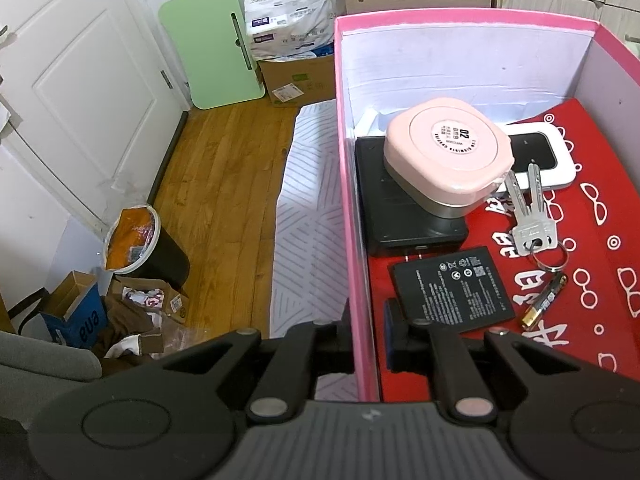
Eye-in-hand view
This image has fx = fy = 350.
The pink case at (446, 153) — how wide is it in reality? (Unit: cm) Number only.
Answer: 7.4
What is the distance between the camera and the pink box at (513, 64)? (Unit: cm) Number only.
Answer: 23.8
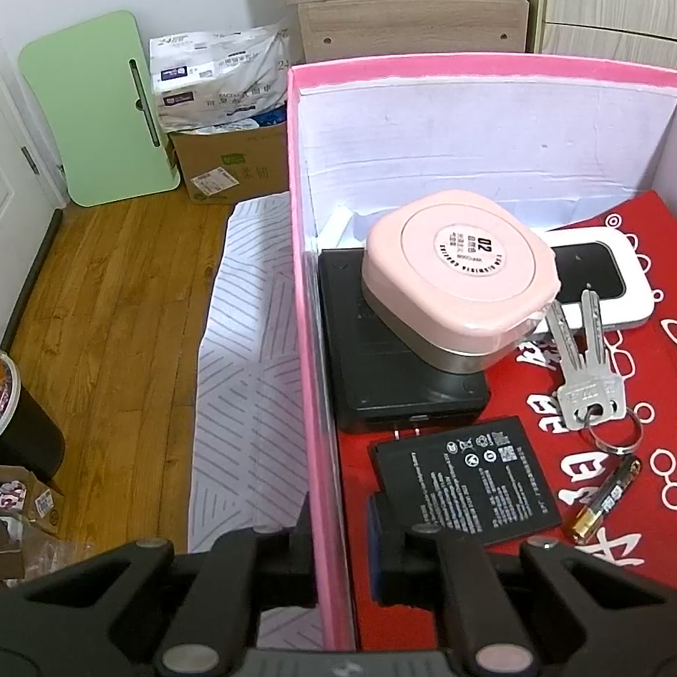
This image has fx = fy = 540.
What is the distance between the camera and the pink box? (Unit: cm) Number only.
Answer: 24.0
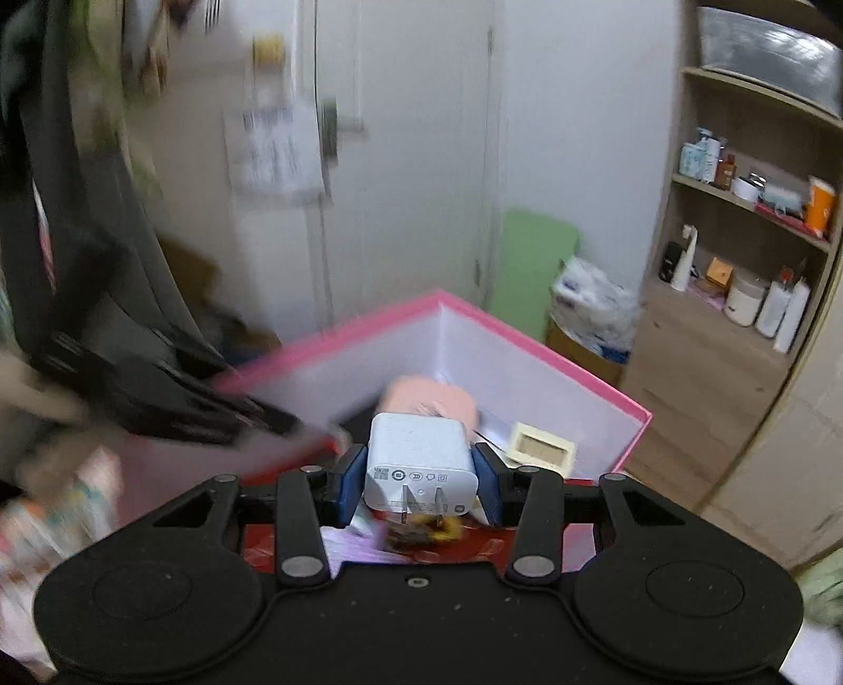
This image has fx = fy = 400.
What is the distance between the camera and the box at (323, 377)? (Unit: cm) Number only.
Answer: 29.1
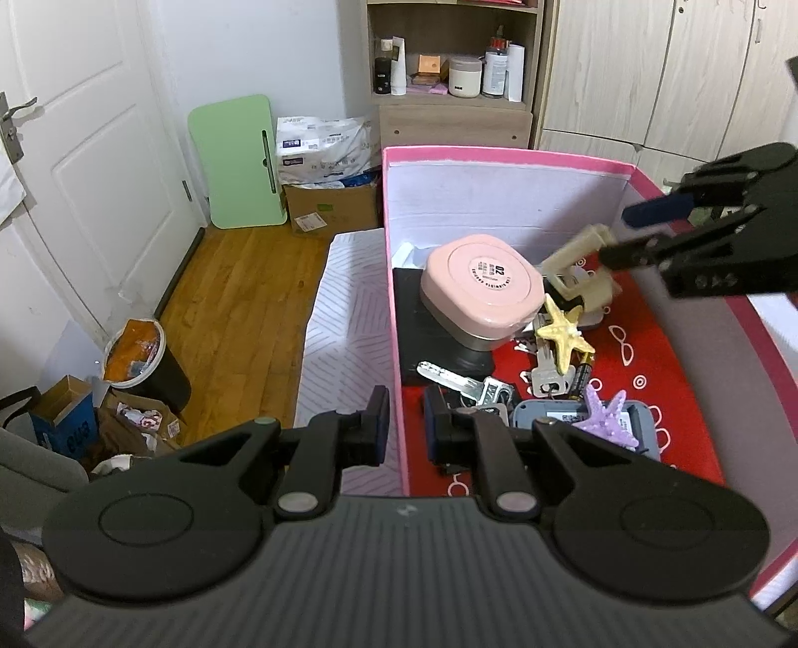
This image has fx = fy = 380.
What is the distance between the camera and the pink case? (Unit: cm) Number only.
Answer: 22.6
